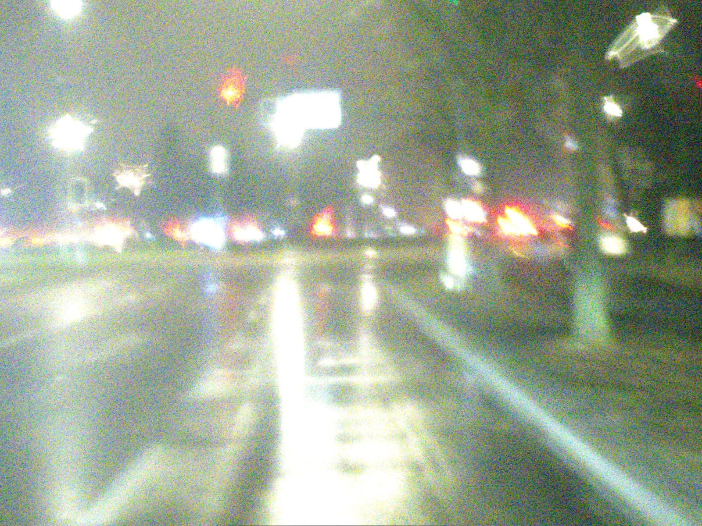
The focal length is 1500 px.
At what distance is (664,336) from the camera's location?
820 inches

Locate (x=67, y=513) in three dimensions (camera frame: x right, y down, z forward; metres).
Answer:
(-1.59, 1.41, 8.45)

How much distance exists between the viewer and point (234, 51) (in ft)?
176

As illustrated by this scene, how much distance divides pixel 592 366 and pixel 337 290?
37500mm

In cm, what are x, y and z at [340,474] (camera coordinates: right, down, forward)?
(-39, 751, 5387)

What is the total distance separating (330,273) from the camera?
54073 millimetres

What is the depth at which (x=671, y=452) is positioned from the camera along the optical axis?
9.93m

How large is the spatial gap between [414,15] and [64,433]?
18.2m

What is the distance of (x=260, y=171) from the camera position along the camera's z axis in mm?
53906

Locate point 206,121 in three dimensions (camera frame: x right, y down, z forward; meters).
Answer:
(-5.15, -5.03, 53.49)

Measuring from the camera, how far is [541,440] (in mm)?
11617

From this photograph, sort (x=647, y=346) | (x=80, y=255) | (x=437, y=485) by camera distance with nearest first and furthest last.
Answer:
(x=437, y=485) < (x=647, y=346) < (x=80, y=255)

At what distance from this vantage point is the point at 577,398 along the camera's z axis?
13193mm

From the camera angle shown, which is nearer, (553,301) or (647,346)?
(647,346)

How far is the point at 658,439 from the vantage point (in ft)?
34.0

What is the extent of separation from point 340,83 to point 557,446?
42.9m

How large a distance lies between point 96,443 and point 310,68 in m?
42.9

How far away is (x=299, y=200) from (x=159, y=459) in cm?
4346

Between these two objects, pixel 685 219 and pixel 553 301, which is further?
pixel 685 219

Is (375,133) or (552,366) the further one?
(375,133)

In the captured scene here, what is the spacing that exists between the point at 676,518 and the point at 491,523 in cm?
103

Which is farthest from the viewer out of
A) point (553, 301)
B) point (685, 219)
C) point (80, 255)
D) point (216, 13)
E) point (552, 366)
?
point (80, 255)

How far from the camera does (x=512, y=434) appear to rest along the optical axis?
12.3 m
